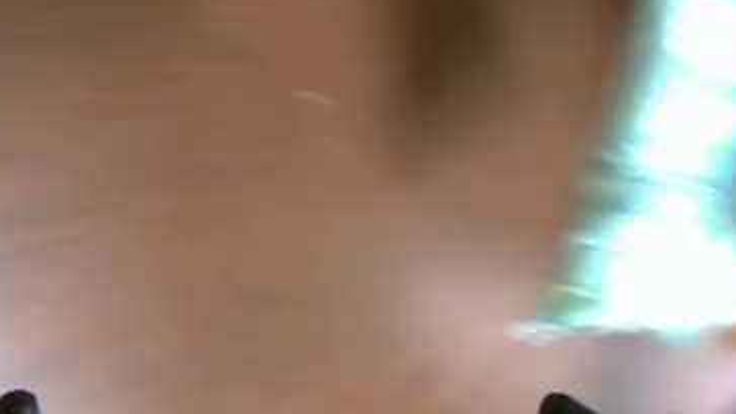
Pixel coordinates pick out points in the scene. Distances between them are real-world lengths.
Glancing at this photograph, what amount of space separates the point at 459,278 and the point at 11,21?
0.207 m

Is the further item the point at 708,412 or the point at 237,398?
the point at 708,412

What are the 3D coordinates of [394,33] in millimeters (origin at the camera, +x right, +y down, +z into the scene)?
(8, -60, 230)

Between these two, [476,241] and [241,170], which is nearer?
[241,170]

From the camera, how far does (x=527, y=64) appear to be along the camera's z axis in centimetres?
29.4

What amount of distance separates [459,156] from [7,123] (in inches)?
6.94

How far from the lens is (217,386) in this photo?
207 mm

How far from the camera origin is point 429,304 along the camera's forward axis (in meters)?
0.281

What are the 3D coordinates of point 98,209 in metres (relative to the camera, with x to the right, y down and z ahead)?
(-0.070, 0.001, 0.164)

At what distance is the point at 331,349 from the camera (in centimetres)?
24.2

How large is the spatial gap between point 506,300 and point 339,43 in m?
0.167

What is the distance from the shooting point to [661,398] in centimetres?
52.9

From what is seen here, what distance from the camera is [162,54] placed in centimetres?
16.7

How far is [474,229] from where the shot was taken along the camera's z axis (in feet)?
0.959

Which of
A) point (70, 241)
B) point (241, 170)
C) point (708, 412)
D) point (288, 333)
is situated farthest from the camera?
point (708, 412)

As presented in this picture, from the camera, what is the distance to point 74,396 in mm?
170

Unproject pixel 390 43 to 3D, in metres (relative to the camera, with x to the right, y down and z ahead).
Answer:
(0.007, -0.056, 0.230)

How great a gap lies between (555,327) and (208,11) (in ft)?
0.881

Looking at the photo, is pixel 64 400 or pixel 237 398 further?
pixel 237 398

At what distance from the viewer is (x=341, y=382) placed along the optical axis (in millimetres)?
251

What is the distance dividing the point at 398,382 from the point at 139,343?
0.127m

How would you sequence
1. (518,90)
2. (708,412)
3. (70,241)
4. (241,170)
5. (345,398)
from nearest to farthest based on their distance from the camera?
(70,241) → (241,170) → (345,398) → (518,90) → (708,412)
